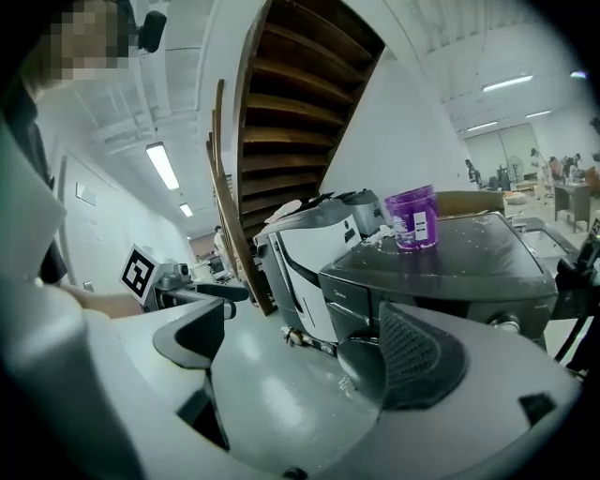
what depth is pixel 254,348 at
In cm, please. Leave out the unit.
Answer: 115.5
i need the depth for the wooden staircase
In cm, please. Leave out the unit. If it isn't there, say missing.
Answer: 108.8
If you stretched a string from pixel 315,157 straight to pixel 343,228, how long would it be in cm? Leave out the unit.
Answer: 129.3
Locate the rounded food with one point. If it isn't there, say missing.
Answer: missing
